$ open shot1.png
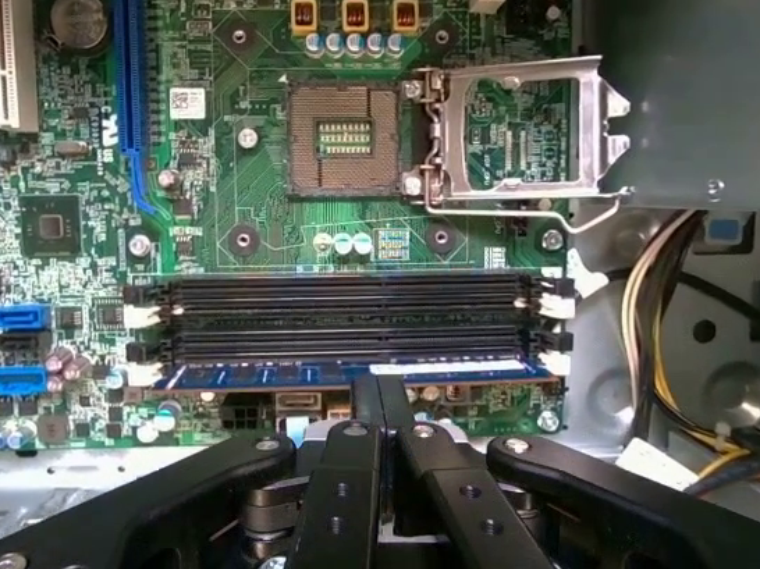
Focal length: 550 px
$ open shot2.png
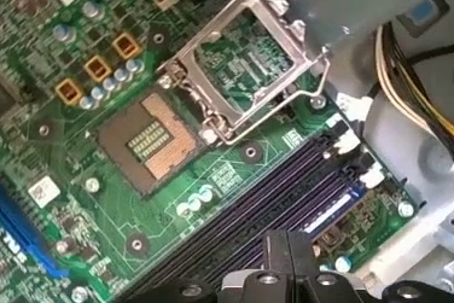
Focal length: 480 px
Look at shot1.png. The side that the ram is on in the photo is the left.
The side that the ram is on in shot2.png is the right.
